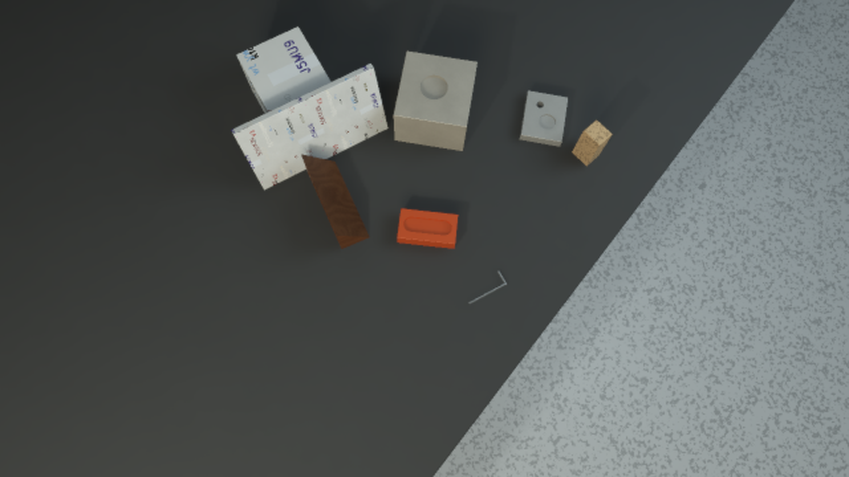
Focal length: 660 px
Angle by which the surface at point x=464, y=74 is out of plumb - 90 deg
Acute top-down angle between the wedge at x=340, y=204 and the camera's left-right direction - 65 deg
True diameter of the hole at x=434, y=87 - 1.3 in
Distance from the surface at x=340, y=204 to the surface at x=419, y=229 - 3.9 in
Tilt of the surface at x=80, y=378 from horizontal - 0 deg
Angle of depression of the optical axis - 72 deg
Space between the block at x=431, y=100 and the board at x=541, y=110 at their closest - 2.7 in
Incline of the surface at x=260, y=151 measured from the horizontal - 75 deg
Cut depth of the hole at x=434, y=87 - 0.2 in
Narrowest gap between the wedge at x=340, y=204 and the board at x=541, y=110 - 8.9 in
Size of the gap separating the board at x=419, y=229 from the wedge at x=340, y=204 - 1.3 in
